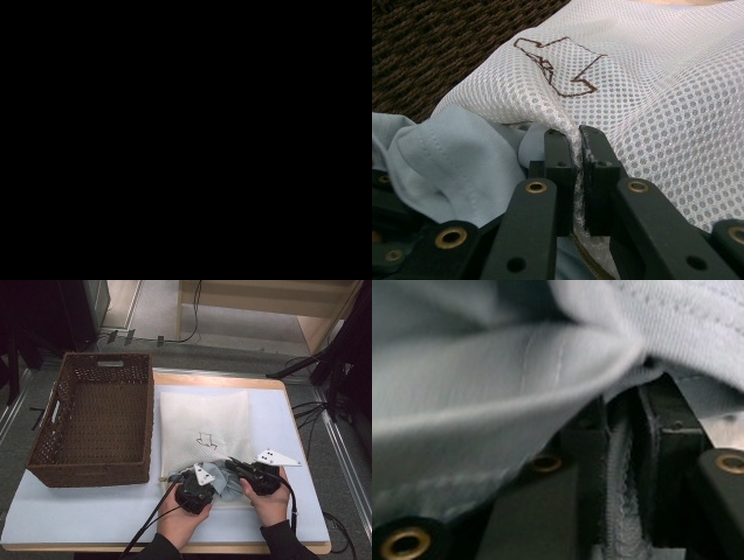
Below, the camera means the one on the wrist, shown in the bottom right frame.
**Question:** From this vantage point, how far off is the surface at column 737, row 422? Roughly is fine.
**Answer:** 11 centimetres

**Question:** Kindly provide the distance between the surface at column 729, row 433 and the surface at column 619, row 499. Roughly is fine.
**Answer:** 4 centimetres

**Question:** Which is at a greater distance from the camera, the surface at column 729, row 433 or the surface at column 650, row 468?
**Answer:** The surface at column 729, row 433

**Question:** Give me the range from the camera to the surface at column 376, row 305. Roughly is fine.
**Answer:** 9 centimetres

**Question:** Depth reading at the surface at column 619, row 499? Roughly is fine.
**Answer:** 9 centimetres

